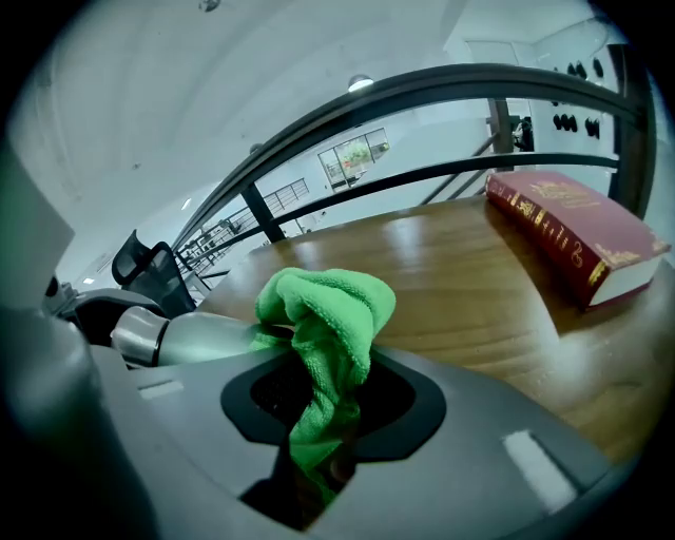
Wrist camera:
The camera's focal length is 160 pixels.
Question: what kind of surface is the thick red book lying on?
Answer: It's lying on a shiny brown wooden tabletop.

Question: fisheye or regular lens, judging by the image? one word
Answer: Fisheye

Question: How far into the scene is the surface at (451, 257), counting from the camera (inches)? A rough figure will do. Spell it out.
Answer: Seven inches.

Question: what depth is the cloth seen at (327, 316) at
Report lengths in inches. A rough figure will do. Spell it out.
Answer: Three inches.

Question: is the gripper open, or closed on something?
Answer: It looks closed on a bunched-up green cloth.

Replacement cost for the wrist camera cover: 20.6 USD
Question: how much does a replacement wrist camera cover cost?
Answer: 20.6 USD

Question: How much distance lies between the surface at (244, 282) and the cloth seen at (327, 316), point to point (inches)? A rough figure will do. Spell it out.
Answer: Fifteen inches.

